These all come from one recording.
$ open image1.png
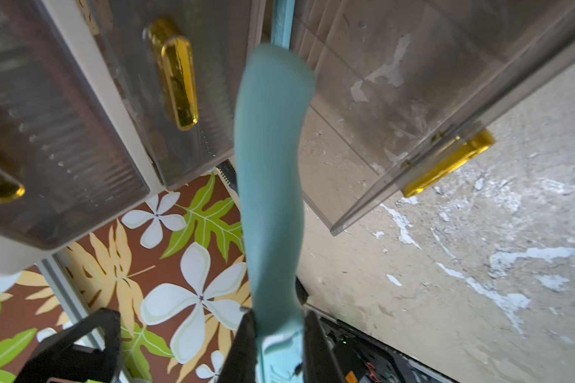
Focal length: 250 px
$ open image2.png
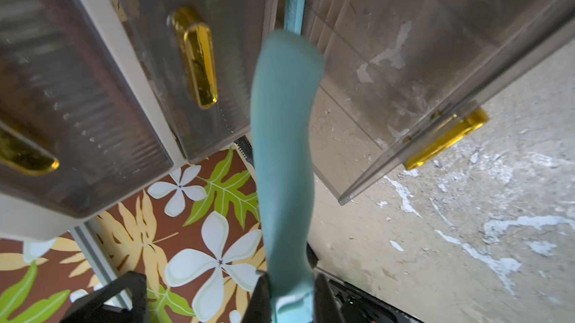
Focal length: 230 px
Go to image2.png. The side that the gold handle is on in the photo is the left.
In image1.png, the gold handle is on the left.
